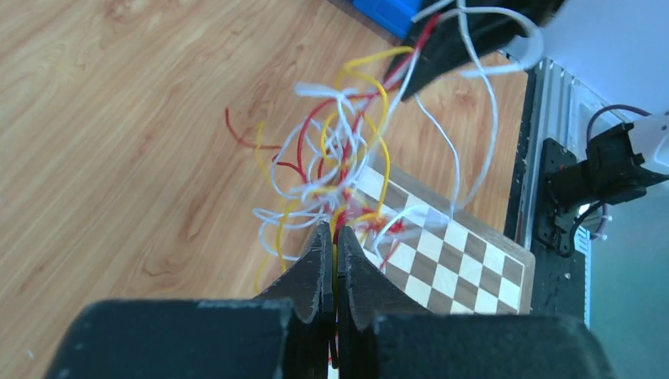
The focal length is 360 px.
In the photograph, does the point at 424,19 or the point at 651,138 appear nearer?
the point at 424,19

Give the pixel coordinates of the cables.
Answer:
(338,150)

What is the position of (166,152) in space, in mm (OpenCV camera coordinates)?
(-168, -37, 364)

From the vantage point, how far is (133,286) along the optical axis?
1.026 feet

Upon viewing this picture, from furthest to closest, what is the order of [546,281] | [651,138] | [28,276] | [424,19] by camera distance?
[546,281] > [651,138] > [28,276] > [424,19]

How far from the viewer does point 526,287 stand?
0.455m

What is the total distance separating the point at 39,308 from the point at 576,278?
2.075 ft

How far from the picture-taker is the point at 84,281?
300mm

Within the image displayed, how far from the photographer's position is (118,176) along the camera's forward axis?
339 mm

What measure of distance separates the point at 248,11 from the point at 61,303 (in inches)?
15.00

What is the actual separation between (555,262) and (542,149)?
197 mm

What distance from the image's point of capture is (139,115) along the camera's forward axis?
36.6cm

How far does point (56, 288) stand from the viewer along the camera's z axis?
0.958ft

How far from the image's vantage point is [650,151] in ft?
1.373

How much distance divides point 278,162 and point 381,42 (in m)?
0.271

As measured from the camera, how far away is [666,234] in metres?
0.658

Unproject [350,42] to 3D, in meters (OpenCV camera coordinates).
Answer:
(0.023, -0.210, 0.519)

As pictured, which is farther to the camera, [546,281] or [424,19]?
[546,281]
